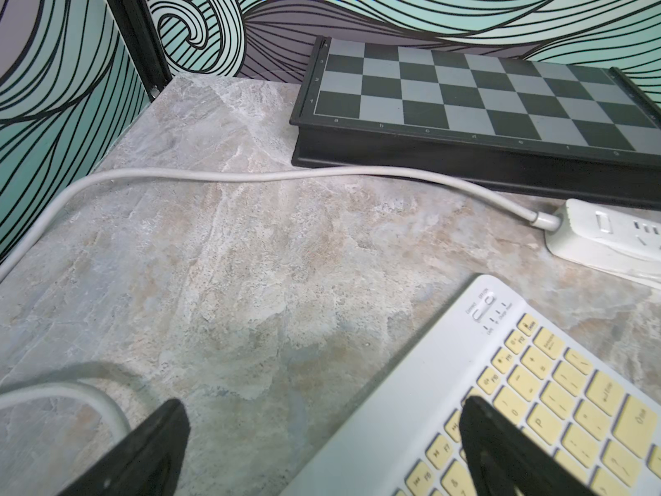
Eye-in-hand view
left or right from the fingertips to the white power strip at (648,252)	right
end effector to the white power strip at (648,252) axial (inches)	5
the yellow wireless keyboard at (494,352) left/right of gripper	right
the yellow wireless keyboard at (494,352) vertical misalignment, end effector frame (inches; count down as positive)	2
